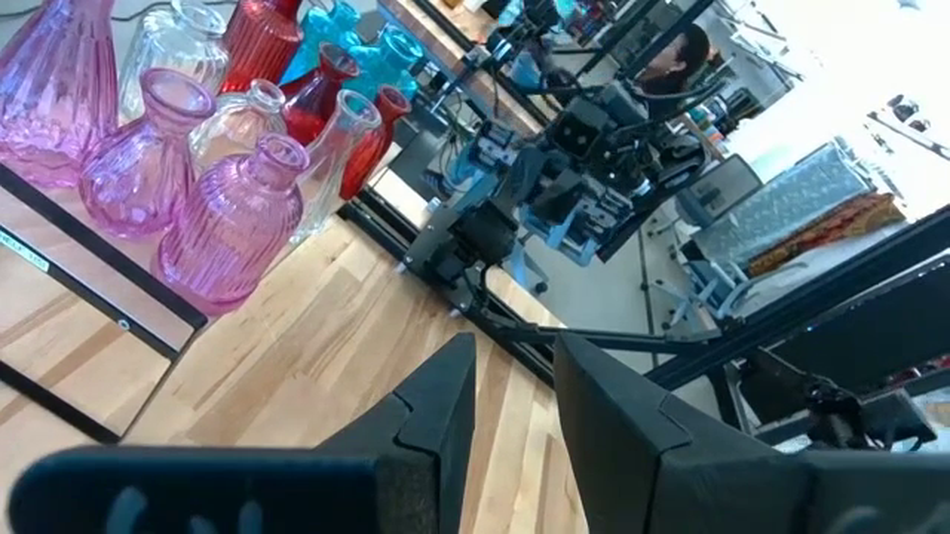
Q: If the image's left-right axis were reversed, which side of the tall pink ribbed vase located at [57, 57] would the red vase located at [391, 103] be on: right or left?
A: Left.
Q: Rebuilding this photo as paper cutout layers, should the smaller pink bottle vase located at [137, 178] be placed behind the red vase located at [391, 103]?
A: No.
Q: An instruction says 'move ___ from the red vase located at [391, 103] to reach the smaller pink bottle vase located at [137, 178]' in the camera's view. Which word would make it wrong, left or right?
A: Right.
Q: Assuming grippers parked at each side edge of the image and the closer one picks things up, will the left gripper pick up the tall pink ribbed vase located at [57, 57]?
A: Yes.
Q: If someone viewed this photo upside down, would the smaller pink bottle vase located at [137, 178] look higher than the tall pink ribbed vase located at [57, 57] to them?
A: Yes.
